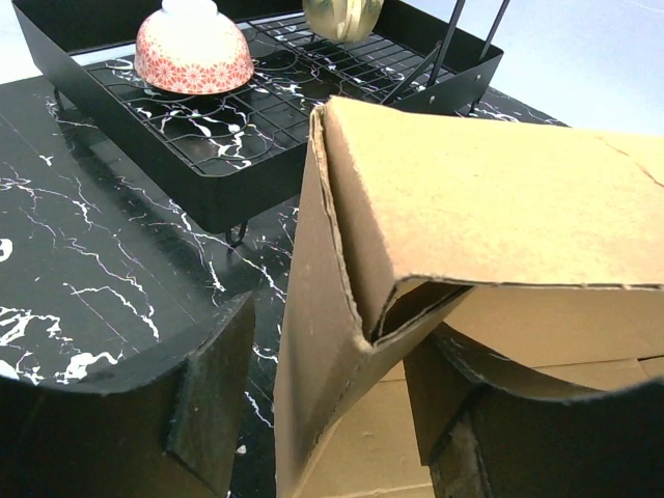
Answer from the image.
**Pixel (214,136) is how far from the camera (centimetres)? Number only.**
38.4

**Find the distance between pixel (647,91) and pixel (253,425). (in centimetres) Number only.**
59.8

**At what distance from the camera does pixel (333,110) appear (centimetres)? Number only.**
9.2

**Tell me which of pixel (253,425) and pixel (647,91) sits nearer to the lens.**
pixel (253,425)

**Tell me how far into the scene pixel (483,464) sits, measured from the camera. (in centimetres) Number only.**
7.0

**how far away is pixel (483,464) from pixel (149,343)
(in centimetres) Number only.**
21.8

